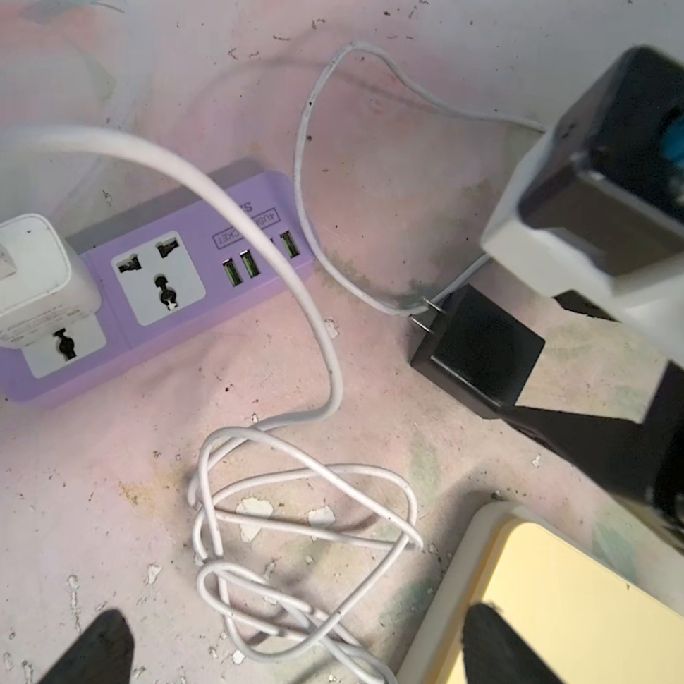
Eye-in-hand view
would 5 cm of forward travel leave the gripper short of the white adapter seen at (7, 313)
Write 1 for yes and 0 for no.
1
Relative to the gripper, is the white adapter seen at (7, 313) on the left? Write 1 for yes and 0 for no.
1
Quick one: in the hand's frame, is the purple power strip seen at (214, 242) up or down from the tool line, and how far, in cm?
Up by 2.7 cm.
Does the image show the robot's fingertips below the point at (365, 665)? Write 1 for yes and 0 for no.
0.
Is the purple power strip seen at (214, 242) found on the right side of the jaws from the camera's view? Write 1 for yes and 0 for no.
0
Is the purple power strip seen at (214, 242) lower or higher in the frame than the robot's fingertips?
Higher.
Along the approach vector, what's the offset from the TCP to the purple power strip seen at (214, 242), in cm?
Around 15.7 cm.
